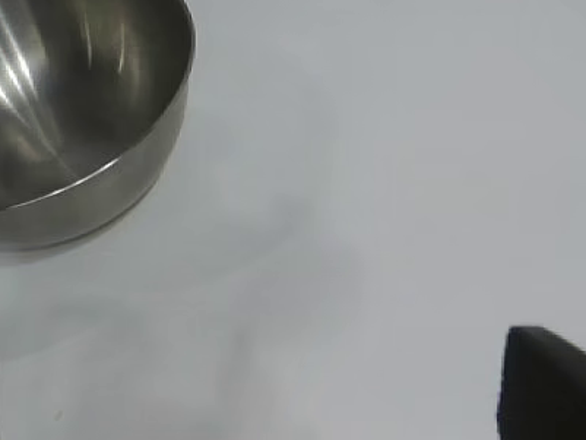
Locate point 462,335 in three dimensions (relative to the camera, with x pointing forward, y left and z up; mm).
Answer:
(402, -87, -60)

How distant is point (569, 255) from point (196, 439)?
0.226m

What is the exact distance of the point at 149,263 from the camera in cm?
43.3

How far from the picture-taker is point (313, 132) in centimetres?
49.5

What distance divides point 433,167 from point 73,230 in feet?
0.726

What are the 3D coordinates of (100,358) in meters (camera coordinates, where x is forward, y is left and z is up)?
(0.395, 0.103, -0.074)

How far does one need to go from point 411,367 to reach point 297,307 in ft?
0.220

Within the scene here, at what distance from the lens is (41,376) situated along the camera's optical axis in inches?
15.35

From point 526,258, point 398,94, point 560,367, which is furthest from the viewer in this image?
point 398,94

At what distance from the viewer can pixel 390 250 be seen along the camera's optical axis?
43.5cm

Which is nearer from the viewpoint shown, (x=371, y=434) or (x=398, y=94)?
(x=371, y=434)

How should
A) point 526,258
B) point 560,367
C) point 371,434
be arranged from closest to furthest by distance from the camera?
1. point 560,367
2. point 371,434
3. point 526,258

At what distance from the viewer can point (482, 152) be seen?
1.575 ft

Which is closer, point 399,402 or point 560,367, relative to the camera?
point 560,367

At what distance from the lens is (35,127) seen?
49.2 centimetres

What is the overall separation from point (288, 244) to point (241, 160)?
74 millimetres

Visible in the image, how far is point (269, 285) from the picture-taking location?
422 mm

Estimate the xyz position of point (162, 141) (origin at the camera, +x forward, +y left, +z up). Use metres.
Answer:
(0.408, 0.072, 0.044)

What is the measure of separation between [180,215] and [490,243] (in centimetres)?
18.1

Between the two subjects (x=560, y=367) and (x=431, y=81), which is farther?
(x=431, y=81)

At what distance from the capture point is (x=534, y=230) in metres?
0.443

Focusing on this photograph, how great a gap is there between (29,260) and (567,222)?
1.024ft

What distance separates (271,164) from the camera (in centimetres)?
47.8
